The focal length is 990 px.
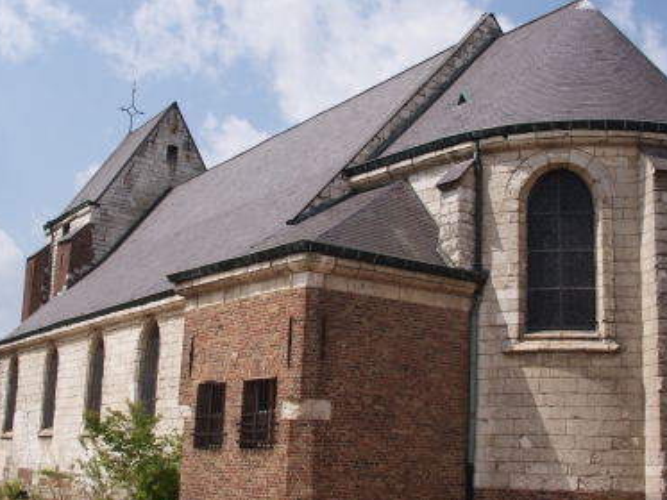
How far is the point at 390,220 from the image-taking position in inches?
639

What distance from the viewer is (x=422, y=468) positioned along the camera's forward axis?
1463 centimetres

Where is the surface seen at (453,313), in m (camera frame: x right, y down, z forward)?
(1.86, 0.98, 15.49)

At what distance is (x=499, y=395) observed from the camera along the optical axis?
49.8 feet

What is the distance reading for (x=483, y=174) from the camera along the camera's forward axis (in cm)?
1620

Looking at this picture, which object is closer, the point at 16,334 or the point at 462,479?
the point at 462,479

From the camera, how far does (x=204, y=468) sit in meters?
15.2

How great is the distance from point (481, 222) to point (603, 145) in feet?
7.36

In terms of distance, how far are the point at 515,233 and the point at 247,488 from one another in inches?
224

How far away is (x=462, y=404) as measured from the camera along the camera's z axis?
50.0 ft

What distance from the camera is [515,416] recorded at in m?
15.0

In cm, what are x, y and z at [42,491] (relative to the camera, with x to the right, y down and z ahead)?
(-715, 593, 2455)

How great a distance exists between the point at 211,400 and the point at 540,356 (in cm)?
511

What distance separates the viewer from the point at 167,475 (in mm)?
16610

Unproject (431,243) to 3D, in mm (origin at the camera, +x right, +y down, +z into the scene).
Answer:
(1598, -105, 16133)

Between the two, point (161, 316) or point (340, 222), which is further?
point (161, 316)

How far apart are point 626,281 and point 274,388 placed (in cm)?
557

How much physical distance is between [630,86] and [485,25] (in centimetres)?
588

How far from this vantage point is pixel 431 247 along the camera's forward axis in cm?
1606

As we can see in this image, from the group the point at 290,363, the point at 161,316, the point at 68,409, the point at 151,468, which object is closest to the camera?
the point at 290,363

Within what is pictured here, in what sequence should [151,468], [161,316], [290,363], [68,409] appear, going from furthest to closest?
[68,409] > [161,316] > [151,468] > [290,363]

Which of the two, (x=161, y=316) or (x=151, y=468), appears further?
(x=161, y=316)

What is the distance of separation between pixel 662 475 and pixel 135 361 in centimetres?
1151
